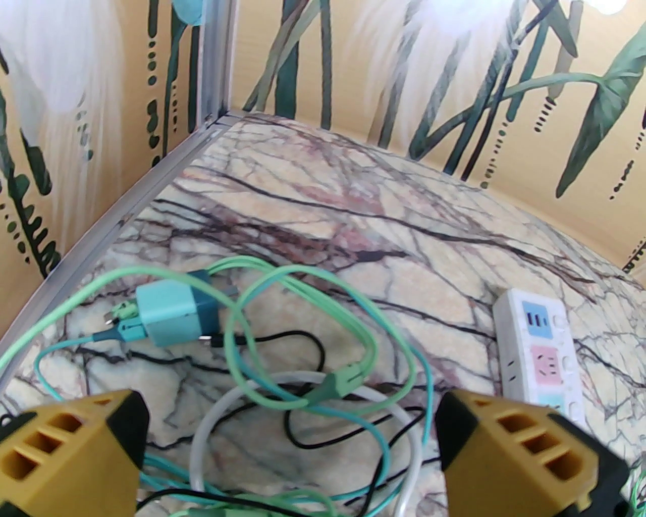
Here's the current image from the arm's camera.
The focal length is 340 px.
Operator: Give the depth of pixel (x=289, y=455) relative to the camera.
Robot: It's about 6.3 inches away.
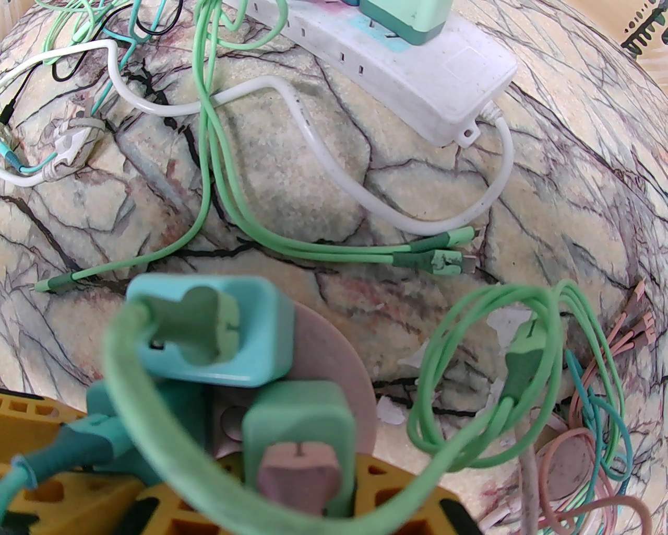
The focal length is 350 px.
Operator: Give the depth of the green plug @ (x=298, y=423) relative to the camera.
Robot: It's about 2.7 inches away.
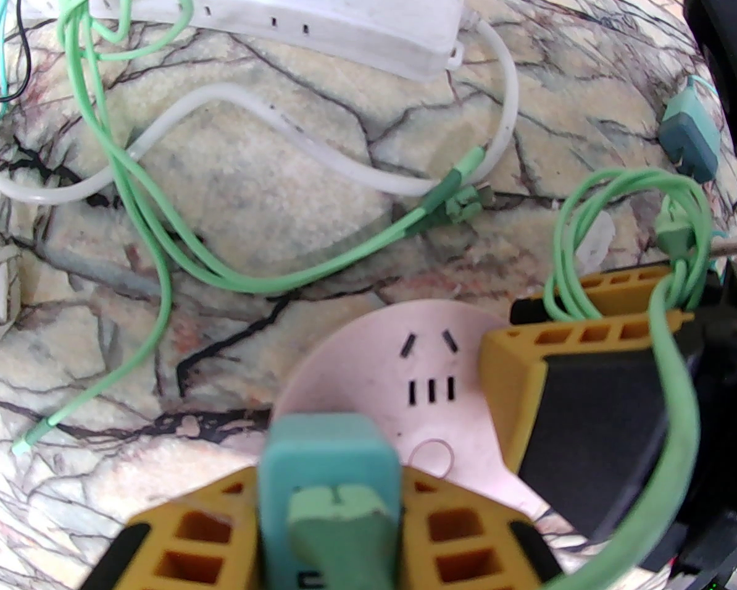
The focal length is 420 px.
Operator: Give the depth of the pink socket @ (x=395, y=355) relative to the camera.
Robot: It's about 4.7 inches away.
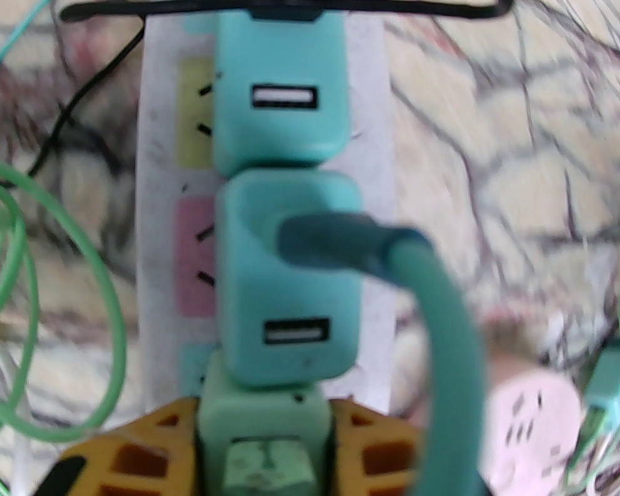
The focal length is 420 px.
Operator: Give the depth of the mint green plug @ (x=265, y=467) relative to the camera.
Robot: It's about 2.5 inches away.
